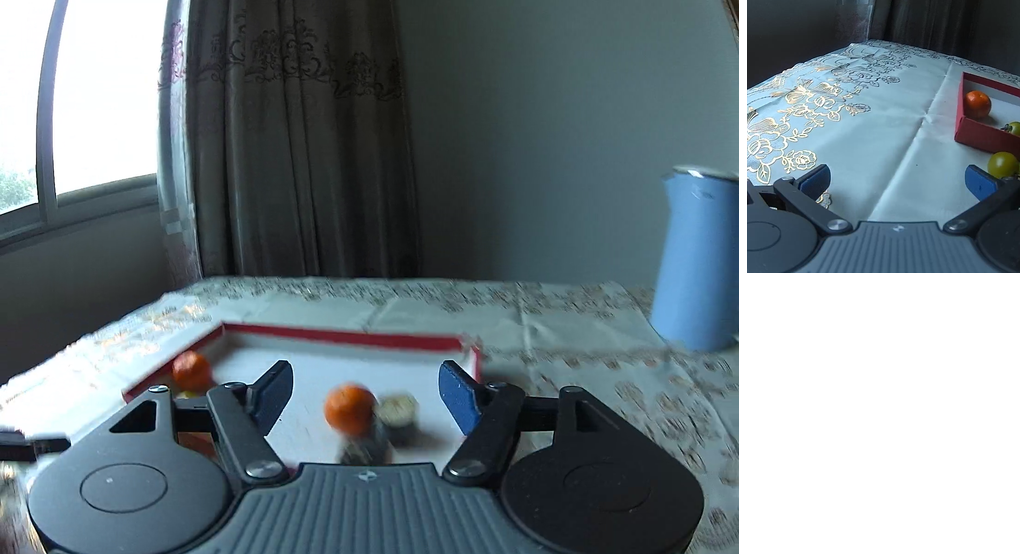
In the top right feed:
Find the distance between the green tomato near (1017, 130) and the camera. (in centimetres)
21.3
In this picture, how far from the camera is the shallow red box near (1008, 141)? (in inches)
8.0
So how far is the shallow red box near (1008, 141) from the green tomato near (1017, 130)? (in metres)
0.026
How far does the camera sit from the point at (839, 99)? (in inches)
11.3
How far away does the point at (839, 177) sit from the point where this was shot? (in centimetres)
17.5
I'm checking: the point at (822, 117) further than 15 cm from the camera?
Yep.
